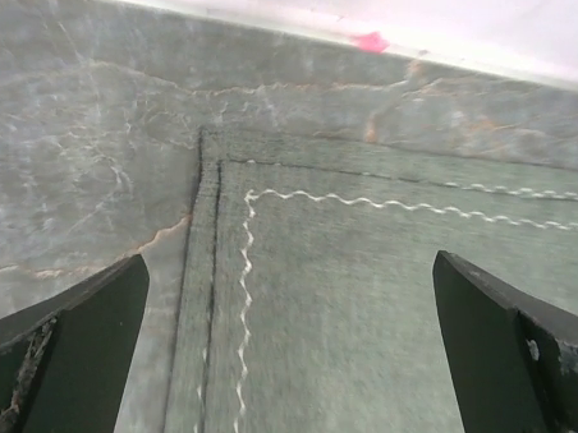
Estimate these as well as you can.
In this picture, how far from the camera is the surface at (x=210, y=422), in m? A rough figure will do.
It's roughly 0.30 meters from the lens.
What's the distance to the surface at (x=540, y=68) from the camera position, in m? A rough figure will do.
Roughly 0.40 meters.
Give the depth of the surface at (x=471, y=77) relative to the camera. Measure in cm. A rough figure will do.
The depth is 38 centimeters.
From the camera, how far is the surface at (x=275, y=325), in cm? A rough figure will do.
Its depth is about 32 centimeters.
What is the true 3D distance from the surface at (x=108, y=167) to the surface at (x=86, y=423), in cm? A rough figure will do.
About 21 centimeters, straight-line.
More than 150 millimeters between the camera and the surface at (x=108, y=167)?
Yep
